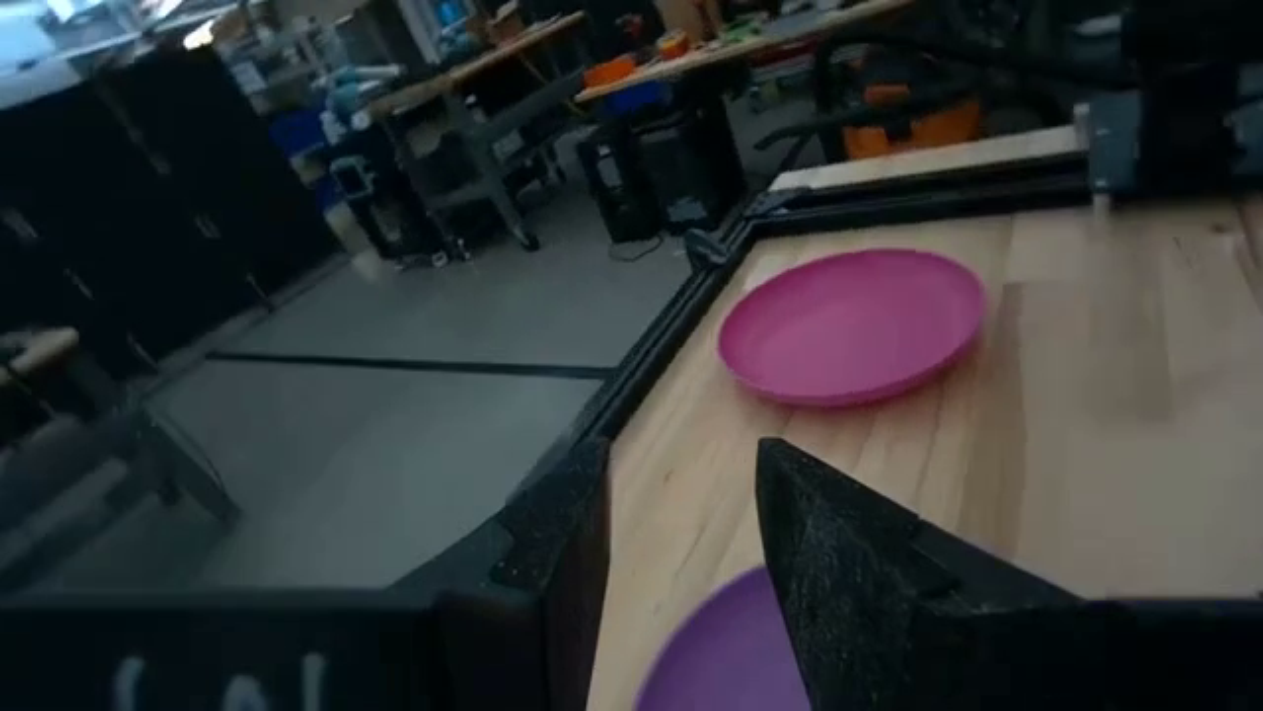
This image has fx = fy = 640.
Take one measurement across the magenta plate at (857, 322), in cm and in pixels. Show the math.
True size ≈ 19.1 cm
Edge pixels: (723, 360), (984, 295)
Size in pixels = √((984 - 723)² + (360 - 295)²) = 269 px
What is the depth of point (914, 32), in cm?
224.2
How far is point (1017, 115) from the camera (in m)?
2.111
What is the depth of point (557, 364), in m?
2.508
